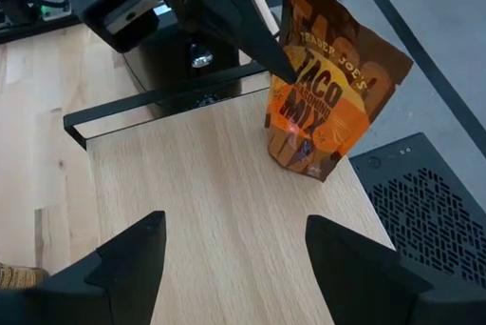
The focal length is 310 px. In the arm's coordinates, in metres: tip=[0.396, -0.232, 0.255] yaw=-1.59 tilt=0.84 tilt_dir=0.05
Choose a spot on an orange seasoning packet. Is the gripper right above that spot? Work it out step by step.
Orange seasoning packet: pixel (321, 90)
Spot straight below the gripper: (237, 278)
Offset right in the picture ≈ 0.049 m
Offset up in the picture ≈ 0.087 m
Picture right, in the arm's axes = (cos(yaw), sin(yaw)) = (cos(-1.59), sin(-1.59)) = (-0.019, -1.000)
Picture up, in the arm's axes = (-sin(yaw), cos(yaw)) = (1.000, -0.019)
Move = offset right × picture right + offset up × picture up = 0.049 × (-0.019, -1.000) + 0.087 × (1.000, -0.019) = (0.086, -0.051) m
Goal = tip + move = (0.396, -0.232) + (0.086, -0.051) = (0.482, -0.283) m
Length of the move = √(0.086² + (-0.051)²) = 0.100 m
Lined up (within 0.02 m)? 0.100 ≥ 0.02, so no
